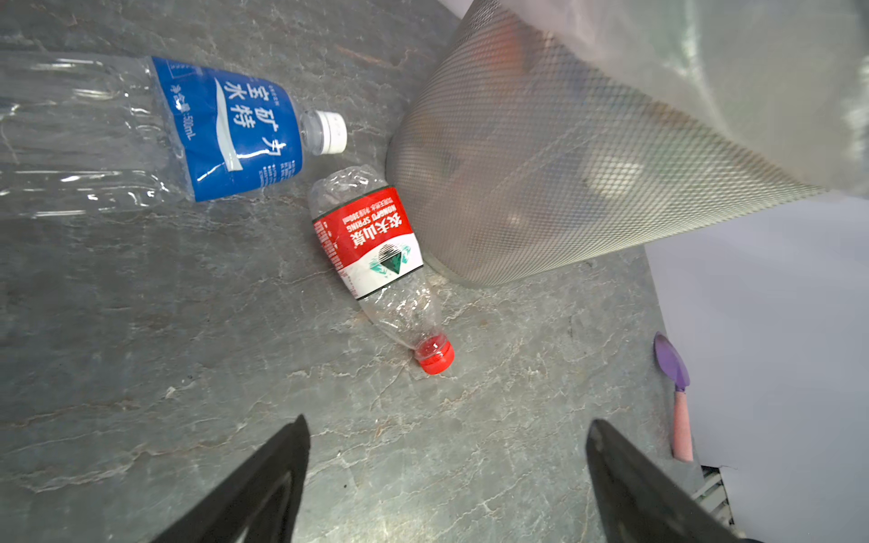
**Question:** Relative position in the image: is the red cap at pixel x=436, y=355 right or left of the blue label at pixel x=233, y=114?
**Answer:** right

**Question:** How should the gripper move laterally to back off from the red label at pixel x=369, y=221: to the right or to the left?
**Answer:** right

**Question:** If the robot picked up the red label at pixel x=369, y=221 and carried it over to the red cap at pixel x=436, y=355, would it move up or down in the image?
**Answer:** down

**Question:** In the image, is the blue label at pixel x=233, y=114 up or down from the red cap at pixel x=436, y=355?
**Answer:** up

